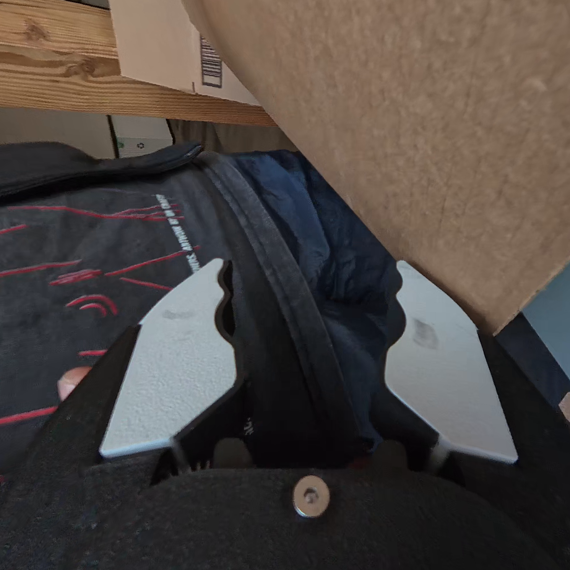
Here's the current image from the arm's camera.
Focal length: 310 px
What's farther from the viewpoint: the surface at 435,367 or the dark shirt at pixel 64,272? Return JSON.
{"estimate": "dark shirt at pixel 64,272"}

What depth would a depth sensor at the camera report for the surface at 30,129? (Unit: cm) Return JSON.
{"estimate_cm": 391.2}

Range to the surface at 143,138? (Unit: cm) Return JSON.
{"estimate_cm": 444.1}

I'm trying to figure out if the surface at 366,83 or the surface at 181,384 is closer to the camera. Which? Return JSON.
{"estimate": "surface at 181,384"}

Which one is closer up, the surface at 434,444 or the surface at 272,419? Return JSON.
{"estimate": "surface at 434,444"}

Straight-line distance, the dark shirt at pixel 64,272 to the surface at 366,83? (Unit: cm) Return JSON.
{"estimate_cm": 20.1}

